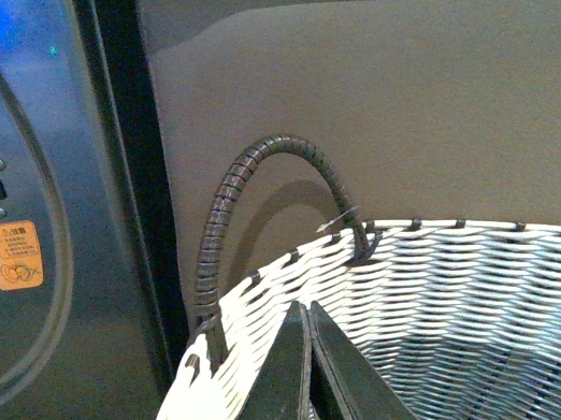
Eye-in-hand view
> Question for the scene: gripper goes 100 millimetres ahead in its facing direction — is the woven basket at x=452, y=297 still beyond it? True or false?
True.
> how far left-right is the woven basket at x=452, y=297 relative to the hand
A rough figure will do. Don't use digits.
Right by one hundred forty-five millimetres.
